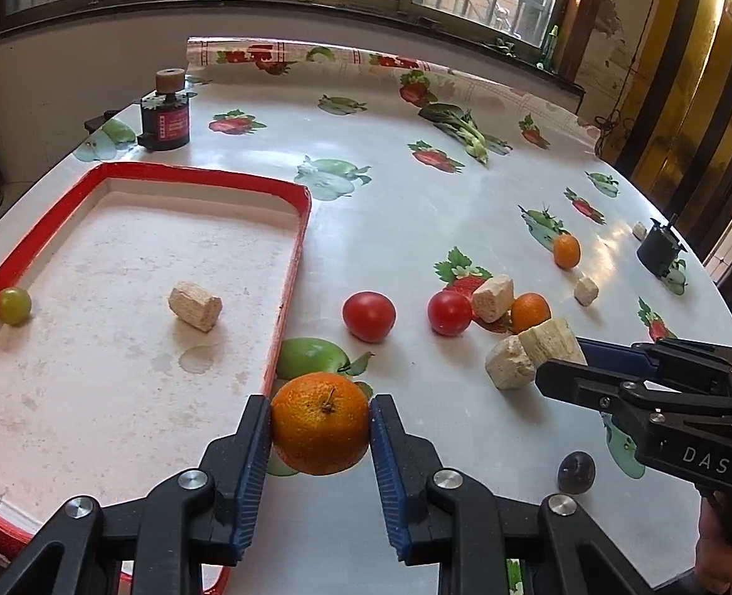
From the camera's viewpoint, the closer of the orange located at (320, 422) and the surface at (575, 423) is the orange located at (320, 422).
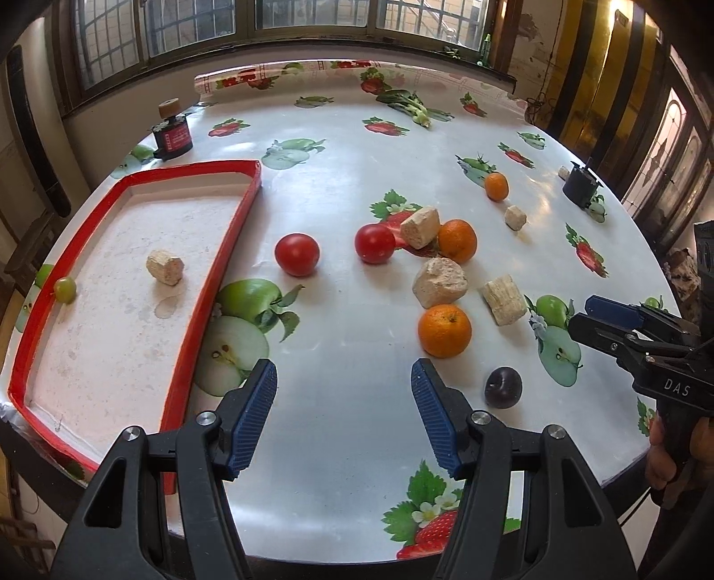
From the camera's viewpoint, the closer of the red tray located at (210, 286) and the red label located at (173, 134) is the red tray.
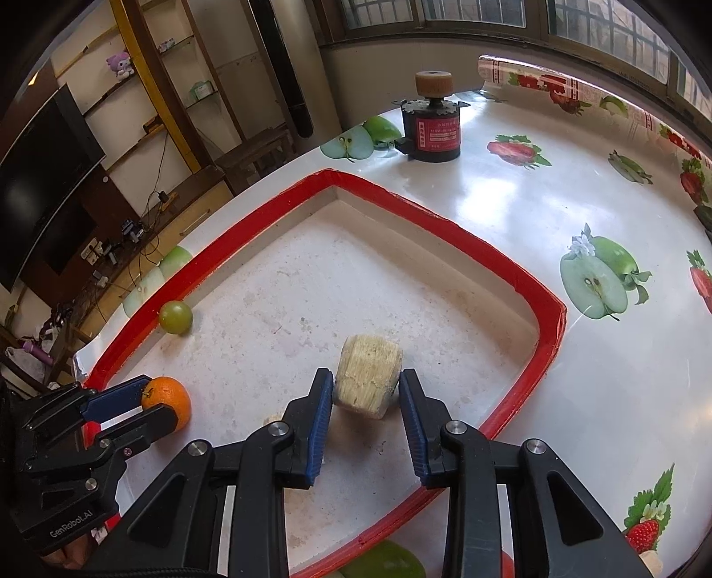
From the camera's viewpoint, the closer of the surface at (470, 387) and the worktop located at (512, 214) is the surface at (470, 387).
